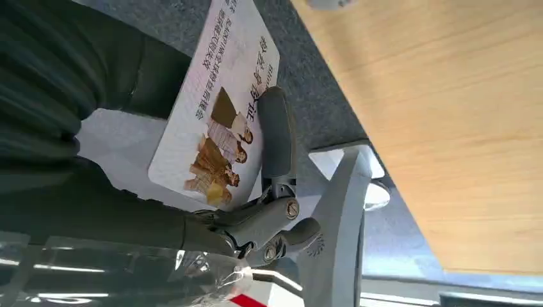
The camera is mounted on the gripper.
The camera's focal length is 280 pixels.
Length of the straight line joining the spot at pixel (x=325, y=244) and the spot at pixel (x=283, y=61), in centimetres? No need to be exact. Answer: Best guess: 68 centimetres.
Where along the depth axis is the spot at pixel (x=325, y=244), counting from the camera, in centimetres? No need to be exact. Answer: I'd estimate 103 centimetres.
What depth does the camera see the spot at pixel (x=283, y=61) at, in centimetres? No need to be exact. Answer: Close to 95 centimetres.
